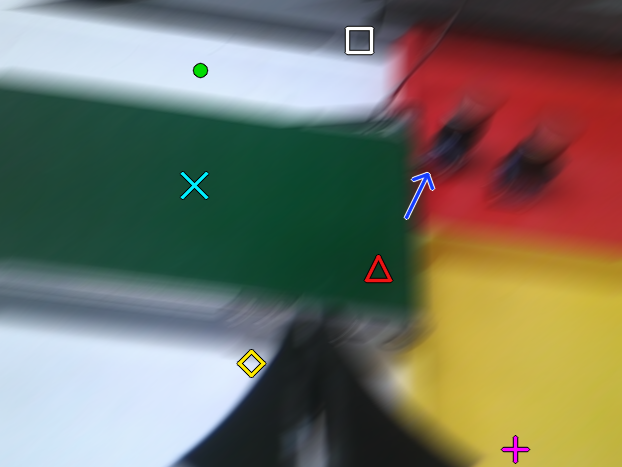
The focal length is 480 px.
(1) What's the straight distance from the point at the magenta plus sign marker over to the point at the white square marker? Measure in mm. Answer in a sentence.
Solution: distance from the point at the magenta plus sign marker to the point at the white square marker is roughly 416 millimeters
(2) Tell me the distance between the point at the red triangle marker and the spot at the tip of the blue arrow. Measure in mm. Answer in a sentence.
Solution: A straight line from the point at the red triangle marker to the spot at the tip of the blue arrow would be 168 millimeters long.
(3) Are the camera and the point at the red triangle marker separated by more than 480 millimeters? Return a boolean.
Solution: False
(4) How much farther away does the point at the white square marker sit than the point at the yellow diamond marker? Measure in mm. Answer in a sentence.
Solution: The range offset of the point at the white square marker beyond the point at the yellow diamond marker is 208 millimeters.
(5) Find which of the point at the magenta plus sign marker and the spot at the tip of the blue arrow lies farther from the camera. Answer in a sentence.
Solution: Of the point at the magenta plus sign marker and the spot at the tip of the blue arrow, the one sitting further away is the spot at the tip of the blue arrow.
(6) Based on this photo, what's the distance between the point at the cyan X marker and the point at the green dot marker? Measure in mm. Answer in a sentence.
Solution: Measured in 3D, the distance from the point at the cyan X marker to the point at the green dot marker is 218 millimeters.
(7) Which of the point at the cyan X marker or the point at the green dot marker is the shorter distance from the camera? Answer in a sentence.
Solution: Between the point at the cyan X marker and the point at the green dot marker, the lens is nearest to the point at the cyan X marker.
